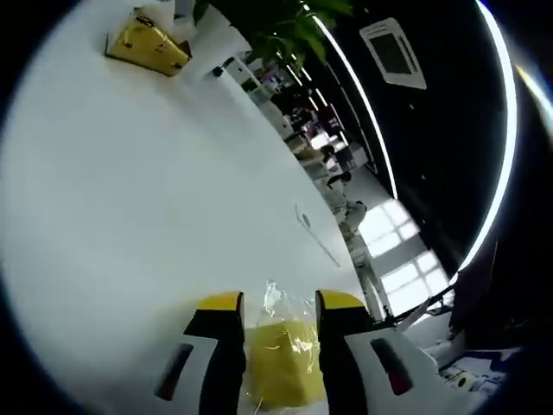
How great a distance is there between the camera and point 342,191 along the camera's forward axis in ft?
10.403

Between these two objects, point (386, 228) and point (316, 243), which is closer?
point (316, 243)

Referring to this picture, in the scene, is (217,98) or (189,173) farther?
(217,98)

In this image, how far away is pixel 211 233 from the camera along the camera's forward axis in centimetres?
14.5

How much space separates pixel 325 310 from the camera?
0.080 m

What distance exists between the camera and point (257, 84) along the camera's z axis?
7.758 ft

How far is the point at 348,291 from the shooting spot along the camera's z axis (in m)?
0.507

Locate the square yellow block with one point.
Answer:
(278, 373)

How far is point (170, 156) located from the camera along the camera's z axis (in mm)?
139

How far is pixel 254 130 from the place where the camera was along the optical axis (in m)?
0.466

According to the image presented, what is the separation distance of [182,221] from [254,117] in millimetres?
559

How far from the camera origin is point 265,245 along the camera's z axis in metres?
0.216

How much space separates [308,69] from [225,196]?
6298 millimetres

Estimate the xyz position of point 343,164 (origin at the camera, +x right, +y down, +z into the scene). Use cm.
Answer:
(133.9, -90.1, 363.8)

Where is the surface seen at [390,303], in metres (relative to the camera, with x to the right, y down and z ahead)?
(2.882, 2.499, 3.676)

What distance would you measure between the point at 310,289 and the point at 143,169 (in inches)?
10.58

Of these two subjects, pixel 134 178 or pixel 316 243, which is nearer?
pixel 134 178

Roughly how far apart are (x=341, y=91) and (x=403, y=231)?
4647 millimetres
